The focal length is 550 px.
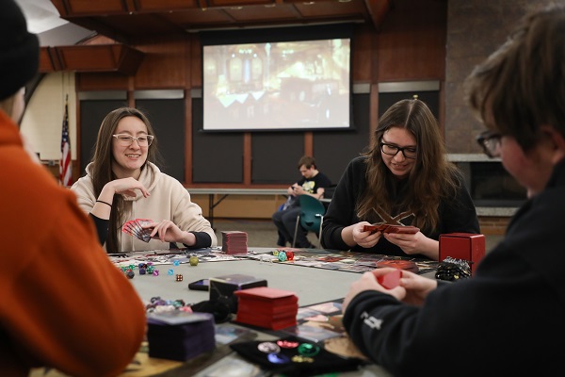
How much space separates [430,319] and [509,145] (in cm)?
33

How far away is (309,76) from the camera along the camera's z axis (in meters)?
9.89

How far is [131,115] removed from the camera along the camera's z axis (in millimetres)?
2938

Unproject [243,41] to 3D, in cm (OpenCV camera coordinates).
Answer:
(-72, -270, 1006)

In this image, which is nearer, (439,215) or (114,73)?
(439,215)

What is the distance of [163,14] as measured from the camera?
9.48m

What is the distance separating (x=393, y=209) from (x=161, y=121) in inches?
348

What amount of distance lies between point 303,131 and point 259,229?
2002mm

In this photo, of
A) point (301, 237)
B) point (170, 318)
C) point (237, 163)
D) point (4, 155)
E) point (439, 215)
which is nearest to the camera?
point (4, 155)

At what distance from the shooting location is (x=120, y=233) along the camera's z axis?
2.75 meters

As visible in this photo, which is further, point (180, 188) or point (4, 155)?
point (180, 188)

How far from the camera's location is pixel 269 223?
10.3 meters

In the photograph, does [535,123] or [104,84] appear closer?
[535,123]

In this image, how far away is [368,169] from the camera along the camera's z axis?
9.13ft

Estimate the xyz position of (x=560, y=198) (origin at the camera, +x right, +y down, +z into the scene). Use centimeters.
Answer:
(43, 2, 85)

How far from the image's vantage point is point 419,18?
9.61 m

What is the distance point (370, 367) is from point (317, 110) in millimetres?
9034

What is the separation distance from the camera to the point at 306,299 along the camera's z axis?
159cm

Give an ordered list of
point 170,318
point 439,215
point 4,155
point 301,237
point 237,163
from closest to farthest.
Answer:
point 4,155 → point 170,318 → point 439,215 → point 301,237 → point 237,163

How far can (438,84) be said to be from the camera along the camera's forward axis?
957 cm

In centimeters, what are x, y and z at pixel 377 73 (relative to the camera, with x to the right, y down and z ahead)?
(170, -208, 983)

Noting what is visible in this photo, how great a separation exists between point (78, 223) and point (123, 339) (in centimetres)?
20

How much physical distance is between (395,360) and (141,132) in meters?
2.23
